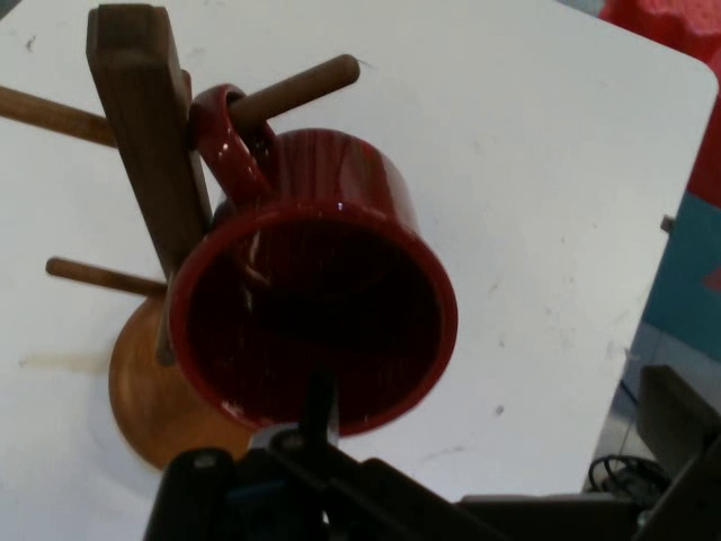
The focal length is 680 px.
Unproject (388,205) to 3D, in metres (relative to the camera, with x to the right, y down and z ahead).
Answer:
(0.009, -0.022, 0.228)

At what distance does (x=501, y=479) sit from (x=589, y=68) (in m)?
0.385

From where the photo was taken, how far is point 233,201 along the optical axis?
0.755 ft

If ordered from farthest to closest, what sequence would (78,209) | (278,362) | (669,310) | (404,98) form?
(669,310) → (404,98) → (78,209) → (278,362)

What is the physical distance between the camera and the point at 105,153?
1.823 ft

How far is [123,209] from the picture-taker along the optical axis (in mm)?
534

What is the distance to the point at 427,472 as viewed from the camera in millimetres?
460

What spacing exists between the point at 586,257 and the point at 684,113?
18.6 cm

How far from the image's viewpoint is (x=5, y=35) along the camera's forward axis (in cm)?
59.7

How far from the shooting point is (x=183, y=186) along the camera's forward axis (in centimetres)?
24.3

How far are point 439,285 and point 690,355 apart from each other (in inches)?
42.05

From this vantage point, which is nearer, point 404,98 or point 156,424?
point 156,424

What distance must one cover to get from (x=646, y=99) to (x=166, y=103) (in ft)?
1.731

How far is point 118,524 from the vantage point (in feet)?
1.418

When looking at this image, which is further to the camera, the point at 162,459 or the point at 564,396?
the point at 564,396

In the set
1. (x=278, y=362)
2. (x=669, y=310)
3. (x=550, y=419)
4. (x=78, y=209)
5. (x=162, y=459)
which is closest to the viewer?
(x=278, y=362)

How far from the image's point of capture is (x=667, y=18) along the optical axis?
715 mm

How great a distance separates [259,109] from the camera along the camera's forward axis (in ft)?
0.737

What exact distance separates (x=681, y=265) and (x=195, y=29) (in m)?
0.755

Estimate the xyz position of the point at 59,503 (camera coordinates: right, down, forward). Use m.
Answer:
(-0.191, 0.148, 0.436)

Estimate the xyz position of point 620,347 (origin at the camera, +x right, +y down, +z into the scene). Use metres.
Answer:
(0.193, 0.058, 0.510)

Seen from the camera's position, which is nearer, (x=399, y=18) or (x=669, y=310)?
(x=399, y=18)

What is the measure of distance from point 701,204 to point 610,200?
0.392 meters
